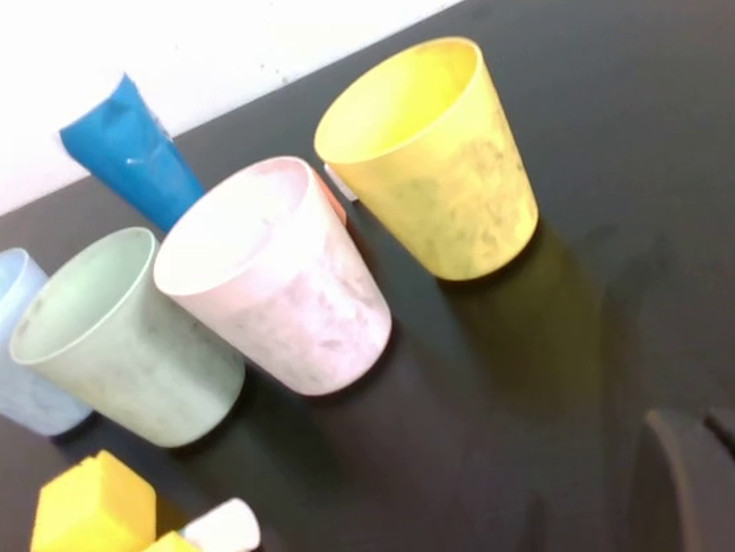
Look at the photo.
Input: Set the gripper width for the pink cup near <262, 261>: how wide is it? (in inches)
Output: Roughly 2.5 inches.
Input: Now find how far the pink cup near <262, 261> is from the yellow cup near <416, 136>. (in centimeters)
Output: It comes to 7.0 centimeters.
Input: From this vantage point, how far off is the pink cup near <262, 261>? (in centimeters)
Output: Looks like 27.7 centimeters.
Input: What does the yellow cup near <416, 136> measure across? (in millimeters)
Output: The yellow cup near <416, 136>: about 64 millimeters.
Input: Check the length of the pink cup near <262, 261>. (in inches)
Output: I'd say 4.0 inches.
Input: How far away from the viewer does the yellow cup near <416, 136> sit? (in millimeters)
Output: 280 millimeters, roughly.
